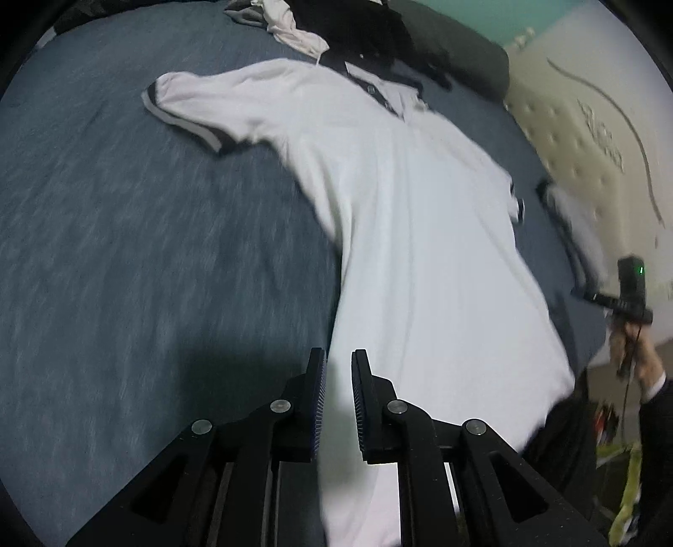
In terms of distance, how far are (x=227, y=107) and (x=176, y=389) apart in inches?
9.17

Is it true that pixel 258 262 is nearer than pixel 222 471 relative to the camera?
No

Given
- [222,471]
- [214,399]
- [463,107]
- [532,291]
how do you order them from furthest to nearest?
[463,107]
[532,291]
[214,399]
[222,471]

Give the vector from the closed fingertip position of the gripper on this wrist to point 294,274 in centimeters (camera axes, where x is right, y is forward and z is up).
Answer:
(-2.9, 4.6, 4.2)

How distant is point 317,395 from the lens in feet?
0.28

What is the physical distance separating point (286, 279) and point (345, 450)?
0.408 feet

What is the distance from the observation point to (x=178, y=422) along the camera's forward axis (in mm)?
112

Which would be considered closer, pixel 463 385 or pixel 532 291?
pixel 463 385

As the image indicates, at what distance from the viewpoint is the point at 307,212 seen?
7.78 inches

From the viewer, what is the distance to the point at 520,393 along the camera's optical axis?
9.71 inches

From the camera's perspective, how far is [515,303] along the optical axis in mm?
298

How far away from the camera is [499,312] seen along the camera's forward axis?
27.2 cm

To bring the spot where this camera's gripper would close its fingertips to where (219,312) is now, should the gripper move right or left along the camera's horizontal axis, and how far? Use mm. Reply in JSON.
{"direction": "left", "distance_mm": 71}

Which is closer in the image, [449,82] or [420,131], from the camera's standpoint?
[420,131]

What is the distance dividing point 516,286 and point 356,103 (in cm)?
34.0

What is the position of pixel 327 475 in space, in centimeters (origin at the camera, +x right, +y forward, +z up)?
(-0.6, 13.8, -12.6)

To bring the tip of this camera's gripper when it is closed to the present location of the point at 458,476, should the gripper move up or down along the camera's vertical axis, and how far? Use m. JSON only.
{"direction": "down", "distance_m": 0.020}

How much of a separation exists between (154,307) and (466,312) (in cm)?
26.9

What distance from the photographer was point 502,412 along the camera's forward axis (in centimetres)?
22.1

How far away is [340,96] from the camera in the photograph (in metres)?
0.27

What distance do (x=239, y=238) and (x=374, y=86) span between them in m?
0.35

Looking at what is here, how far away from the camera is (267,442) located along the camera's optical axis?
59 millimetres

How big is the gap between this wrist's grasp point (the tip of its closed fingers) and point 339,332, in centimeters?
4.8

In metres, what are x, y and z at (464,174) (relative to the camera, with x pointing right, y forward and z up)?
(0.203, 0.350, 0.176)

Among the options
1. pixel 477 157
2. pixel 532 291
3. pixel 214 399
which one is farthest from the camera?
pixel 477 157

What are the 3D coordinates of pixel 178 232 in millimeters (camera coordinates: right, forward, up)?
(-105, 146, 35)
